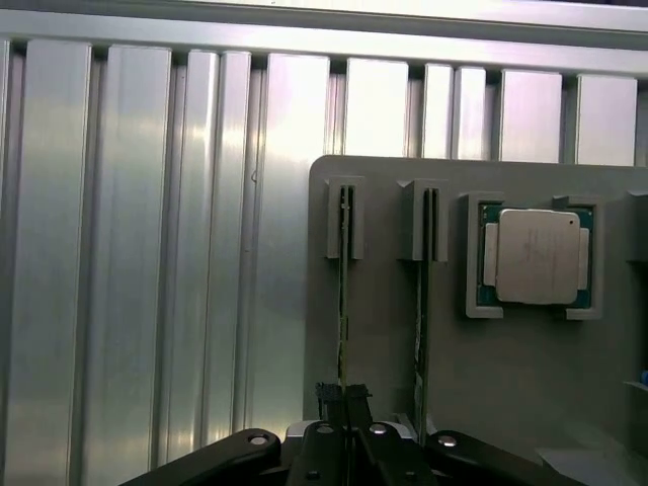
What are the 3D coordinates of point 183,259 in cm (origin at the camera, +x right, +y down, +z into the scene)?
(-6.9, 0.6, 19.8)

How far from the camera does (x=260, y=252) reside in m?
0.197

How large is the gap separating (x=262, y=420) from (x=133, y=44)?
0.199 meters

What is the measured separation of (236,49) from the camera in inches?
7.86

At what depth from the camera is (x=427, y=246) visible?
0.548ft

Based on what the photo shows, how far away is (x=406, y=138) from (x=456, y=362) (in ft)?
0.375

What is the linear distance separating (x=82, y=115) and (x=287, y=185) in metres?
0.107

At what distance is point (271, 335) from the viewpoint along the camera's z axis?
0.196m

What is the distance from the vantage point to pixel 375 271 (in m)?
0.192

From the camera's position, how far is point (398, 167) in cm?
19.4

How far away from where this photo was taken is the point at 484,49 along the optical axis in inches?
7.98

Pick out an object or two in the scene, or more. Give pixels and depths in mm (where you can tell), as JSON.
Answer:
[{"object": "grey holder", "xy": [506, 396], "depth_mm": 193}, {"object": "processor chip", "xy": [534, 256], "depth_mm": 180}, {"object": "ram", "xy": [344, 305]}]

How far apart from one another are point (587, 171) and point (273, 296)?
0.551 feet

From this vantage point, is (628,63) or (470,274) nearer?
(470,274)

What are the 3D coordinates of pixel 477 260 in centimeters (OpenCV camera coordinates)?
(7.1, 0.6, 18.4)

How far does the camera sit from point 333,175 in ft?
0.633

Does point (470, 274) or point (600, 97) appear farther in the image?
point (600, 97)
